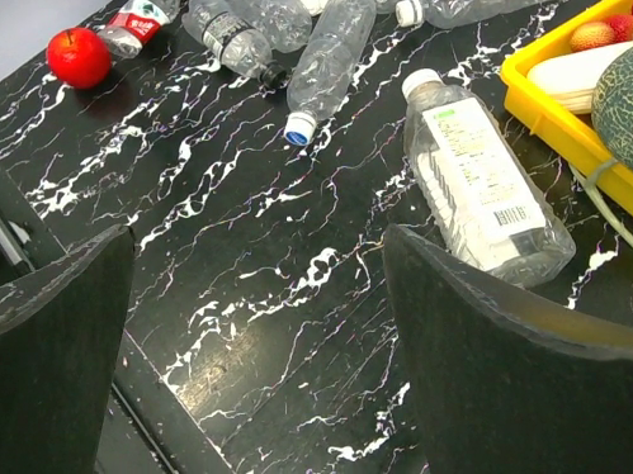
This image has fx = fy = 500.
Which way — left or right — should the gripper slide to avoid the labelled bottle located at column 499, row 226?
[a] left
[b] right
[a] left
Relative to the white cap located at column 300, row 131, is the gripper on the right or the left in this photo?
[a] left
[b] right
[a] left
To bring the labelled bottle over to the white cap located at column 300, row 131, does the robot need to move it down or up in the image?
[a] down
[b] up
[b] up
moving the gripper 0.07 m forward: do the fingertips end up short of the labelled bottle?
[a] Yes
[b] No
[a] Yes
